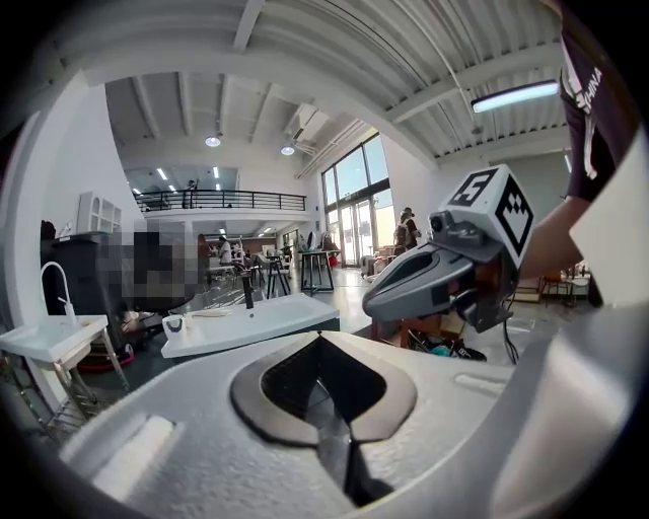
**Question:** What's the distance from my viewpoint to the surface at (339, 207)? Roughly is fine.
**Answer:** About 602 cm.

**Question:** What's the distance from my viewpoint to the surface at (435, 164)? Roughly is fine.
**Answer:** About 251 cm.

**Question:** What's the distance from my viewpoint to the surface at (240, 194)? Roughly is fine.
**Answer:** About 591 cm.

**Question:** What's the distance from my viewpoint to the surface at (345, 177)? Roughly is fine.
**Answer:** About 559 cm.

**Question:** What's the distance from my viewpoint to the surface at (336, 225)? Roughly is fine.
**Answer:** About 630 cm.

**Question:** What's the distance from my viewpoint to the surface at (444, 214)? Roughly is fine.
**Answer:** About 13 cm.

